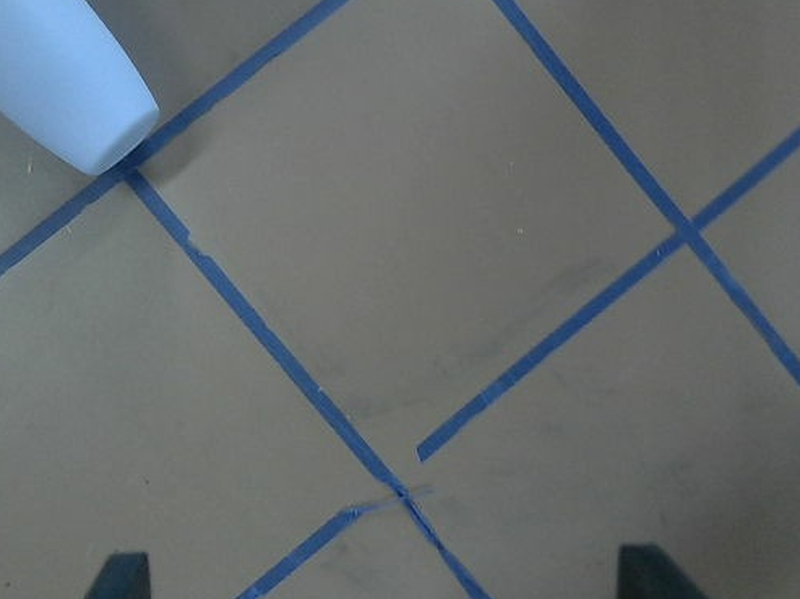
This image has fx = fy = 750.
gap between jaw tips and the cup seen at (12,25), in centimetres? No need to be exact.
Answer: Approximately 33 centimetres
